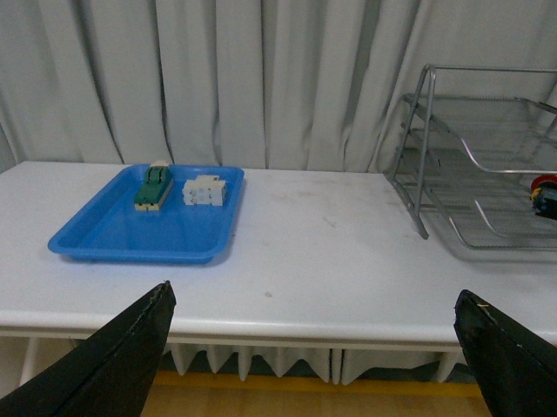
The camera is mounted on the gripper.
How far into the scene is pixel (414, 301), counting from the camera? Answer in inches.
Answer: 18.5 inches
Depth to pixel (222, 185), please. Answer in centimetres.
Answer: 66.4 centimetres
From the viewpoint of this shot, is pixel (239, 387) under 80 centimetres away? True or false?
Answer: false
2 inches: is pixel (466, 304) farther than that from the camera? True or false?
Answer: true
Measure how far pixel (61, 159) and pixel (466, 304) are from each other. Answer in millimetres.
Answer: 954 millimetres
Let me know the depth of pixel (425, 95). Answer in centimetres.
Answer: 64.2 centimetres
